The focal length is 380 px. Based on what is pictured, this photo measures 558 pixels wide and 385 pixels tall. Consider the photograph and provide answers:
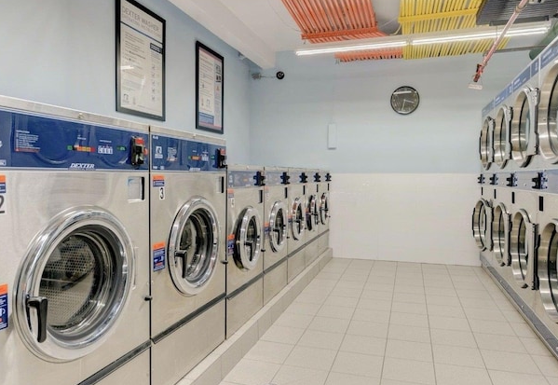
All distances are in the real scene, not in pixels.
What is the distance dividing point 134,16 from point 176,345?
3418mm

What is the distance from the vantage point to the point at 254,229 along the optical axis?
349 centimetres

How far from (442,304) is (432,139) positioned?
3.09m

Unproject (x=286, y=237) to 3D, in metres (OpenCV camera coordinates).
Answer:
(0.08, 0.51, 4.29)

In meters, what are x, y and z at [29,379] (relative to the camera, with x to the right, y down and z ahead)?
(-0.93, 0.70, 1.42)

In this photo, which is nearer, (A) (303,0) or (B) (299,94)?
(A) (303,0)

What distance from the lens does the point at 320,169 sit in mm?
6832

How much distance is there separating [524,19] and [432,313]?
3273mm

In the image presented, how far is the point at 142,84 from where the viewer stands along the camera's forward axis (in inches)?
169

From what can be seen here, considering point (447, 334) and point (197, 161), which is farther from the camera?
point (447, 334)

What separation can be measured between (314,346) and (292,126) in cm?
471

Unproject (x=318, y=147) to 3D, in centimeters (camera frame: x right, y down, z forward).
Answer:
(73, -83, 706)

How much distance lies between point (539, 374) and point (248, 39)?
532 cm

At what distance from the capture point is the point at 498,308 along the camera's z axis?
4.21 m

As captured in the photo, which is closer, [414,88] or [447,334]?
[447,334]

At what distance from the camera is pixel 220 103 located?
617cm

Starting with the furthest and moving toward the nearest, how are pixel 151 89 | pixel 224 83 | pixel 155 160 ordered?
pixel 224 83 > pixel 151 89 > pixel 155 160

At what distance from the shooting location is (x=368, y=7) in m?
4.31

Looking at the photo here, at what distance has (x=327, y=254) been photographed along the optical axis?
6.53 metres

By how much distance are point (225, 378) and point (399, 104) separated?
17.6 feet

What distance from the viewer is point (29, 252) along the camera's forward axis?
1.41 meters

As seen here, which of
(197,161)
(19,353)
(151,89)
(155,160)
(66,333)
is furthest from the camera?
(151,89)

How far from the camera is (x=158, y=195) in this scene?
7.10 ft
